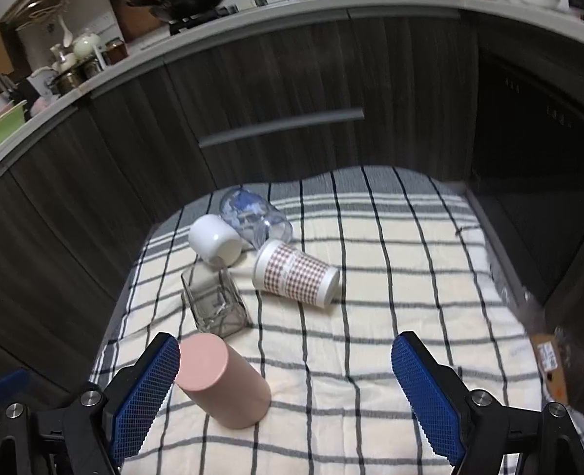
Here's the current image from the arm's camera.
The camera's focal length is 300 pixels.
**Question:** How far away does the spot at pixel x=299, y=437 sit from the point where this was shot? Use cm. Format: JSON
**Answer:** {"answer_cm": 26}

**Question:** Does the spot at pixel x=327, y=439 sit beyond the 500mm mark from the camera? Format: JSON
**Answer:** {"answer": false}

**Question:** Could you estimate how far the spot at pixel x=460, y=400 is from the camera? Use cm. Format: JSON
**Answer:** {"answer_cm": 7}

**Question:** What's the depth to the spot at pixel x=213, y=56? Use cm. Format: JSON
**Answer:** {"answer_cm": 81}

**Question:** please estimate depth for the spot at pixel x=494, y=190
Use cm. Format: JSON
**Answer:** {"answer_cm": 84}

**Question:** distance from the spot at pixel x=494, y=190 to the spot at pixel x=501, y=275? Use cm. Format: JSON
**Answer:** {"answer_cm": 28}

